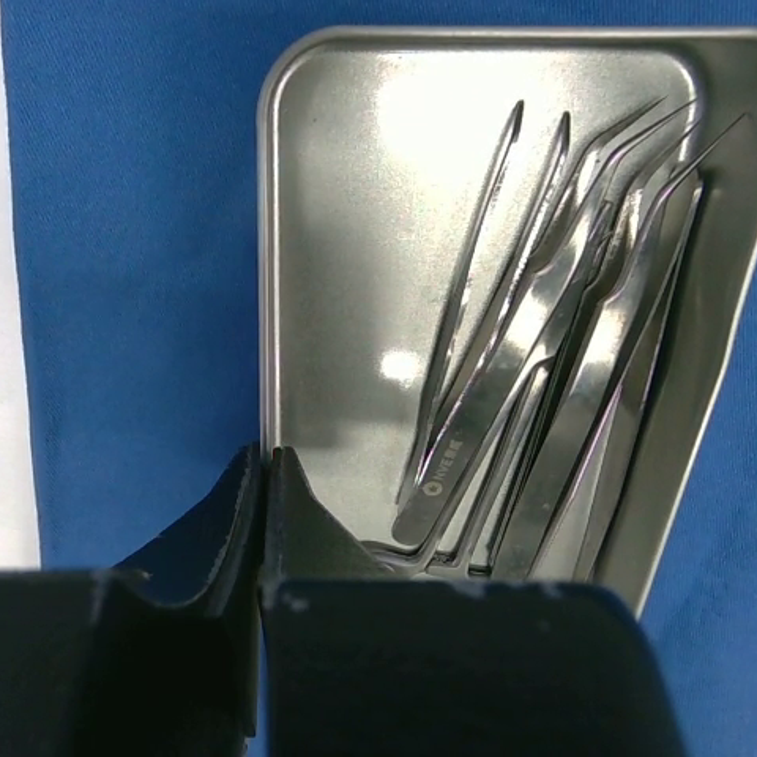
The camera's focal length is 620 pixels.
Are my fingertips within 4.1 cm of the cloth at (131, 95)? True or false?
False.
Relative to my gripper, is the small pale metal tray at (380, 119) on the left or the right?
Right.
